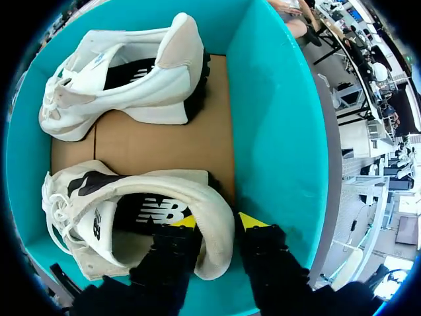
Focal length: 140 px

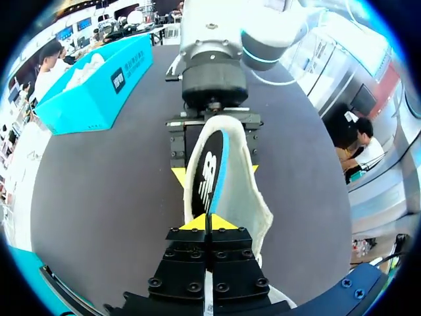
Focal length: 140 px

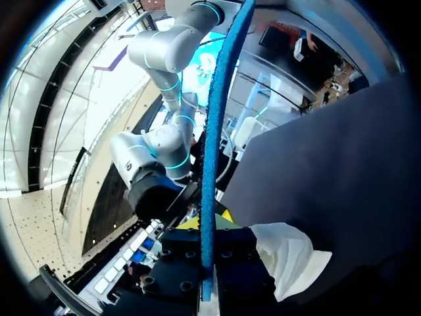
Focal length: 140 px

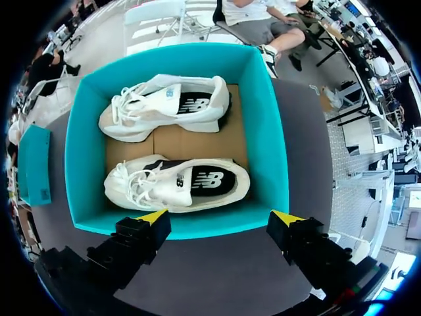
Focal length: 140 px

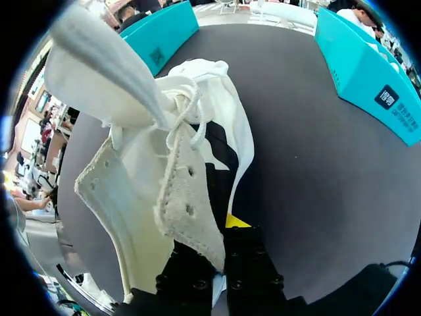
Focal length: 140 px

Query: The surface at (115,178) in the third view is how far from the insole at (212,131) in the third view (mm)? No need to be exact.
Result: 7023 millimeters
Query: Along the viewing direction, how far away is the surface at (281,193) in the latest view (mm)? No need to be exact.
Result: 158 millimeters
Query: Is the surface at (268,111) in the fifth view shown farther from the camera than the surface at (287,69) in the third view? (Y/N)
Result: N
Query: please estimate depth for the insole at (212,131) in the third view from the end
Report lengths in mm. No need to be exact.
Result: 57 millimeters
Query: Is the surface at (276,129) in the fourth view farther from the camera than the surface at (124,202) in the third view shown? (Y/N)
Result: N
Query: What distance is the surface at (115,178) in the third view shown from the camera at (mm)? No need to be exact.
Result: 5470 millimeters
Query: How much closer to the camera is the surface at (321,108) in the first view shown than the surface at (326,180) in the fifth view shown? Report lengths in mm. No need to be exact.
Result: 89 millimeters
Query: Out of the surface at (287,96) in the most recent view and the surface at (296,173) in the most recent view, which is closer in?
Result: The surface at (296,173) in the most recent view
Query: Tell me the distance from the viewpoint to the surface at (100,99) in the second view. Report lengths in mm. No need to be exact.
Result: 200 millimeters
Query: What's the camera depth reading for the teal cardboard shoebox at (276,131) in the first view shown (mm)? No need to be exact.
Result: 96 millimeters
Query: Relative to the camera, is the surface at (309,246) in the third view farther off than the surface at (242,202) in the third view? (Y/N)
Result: N
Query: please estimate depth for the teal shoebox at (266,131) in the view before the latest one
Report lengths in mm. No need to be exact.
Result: 215 millimeters
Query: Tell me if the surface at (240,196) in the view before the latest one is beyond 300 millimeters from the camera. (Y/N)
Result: N
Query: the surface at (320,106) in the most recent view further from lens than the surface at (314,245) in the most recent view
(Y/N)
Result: Y
